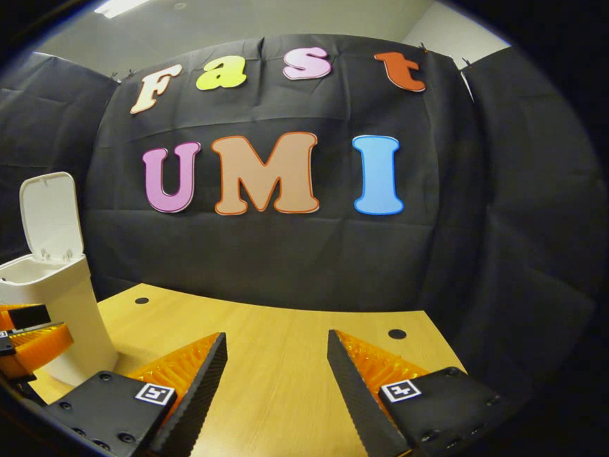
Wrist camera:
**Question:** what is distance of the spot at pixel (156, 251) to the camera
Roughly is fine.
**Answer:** 77cm

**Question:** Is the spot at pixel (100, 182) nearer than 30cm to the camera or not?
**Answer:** no

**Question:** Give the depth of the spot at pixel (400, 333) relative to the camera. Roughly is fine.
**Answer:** 56cm

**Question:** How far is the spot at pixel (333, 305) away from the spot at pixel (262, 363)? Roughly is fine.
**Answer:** 36cm

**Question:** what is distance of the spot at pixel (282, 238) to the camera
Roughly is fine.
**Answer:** 72cm

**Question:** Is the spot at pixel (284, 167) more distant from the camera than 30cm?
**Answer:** yes

